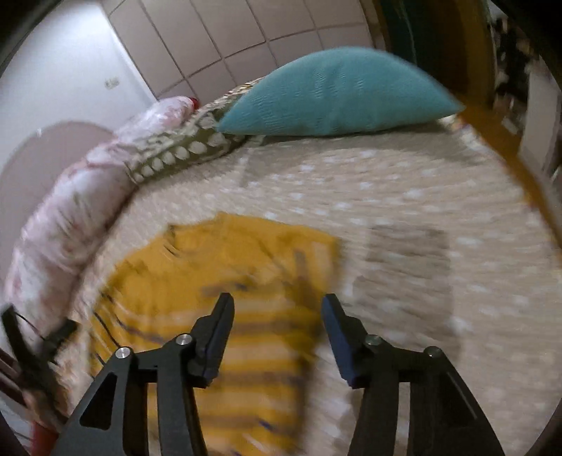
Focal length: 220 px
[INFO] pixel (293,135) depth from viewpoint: 35.7 centimeters.
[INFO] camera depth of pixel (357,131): 31.0 centimeters.
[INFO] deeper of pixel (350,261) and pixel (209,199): Pixel (209,199).
